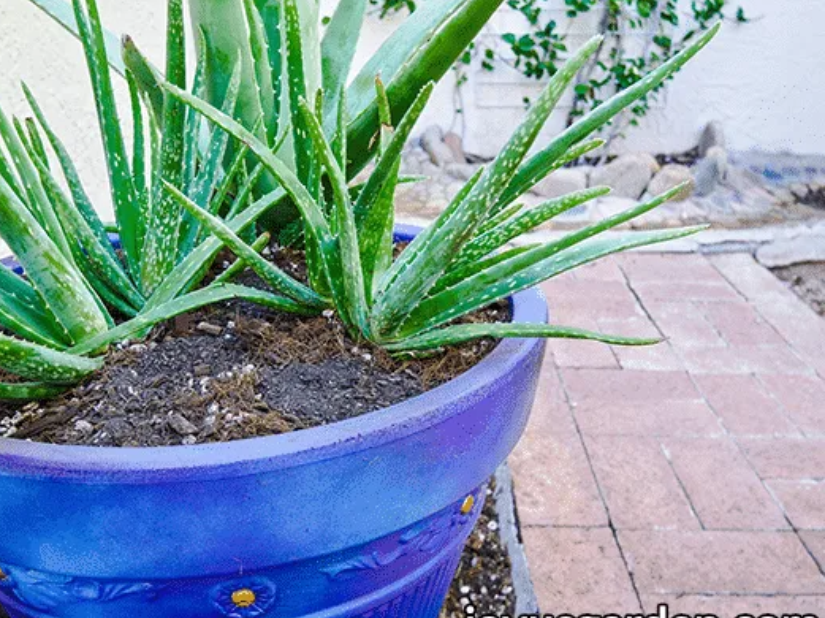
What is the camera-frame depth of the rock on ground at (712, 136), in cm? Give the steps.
Edges: (706, 123), (706, 155)
Physical span across the view ≈ 13.3 cm
Span in the image = 155 − 123 = 32 px
Focal length ≈ 870 px
Depth = focal length × physical span ÷ span in the image = 870 × 13.3 ÷ 32 = 361.6 cm
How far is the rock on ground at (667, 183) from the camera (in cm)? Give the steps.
Edges: (647, 186), (694, 186)
Physical span across the view ≈ 17.8 cm
Span in the image = 694 − 647 = 47 px
Depth = focal length × physical span ÷ span in the image = 870 × 17.8 ÷ 47 = 329.5 cm
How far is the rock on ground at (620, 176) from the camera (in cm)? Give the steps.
Edges: (591, 173), (655, 173)
Physical span across the view ≈ 24.7 cm
Span in the image = 655 − 591 = 64 px
Depth = focal length × physical span ÷ span in the image = 870 × 24.7 ÷ 64 = 335.8 cm
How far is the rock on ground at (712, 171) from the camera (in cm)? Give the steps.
Edges: (711, 147), (710, 193)
Physical span across the view ≈ 17.4 cm
Span in the image = √((711 − 710)² + (193 − 147)²) = 46 px
Depth = focal length × physical span ÷ span in the image = 870 × 17.4 ÷ 46 = 329.1 cm
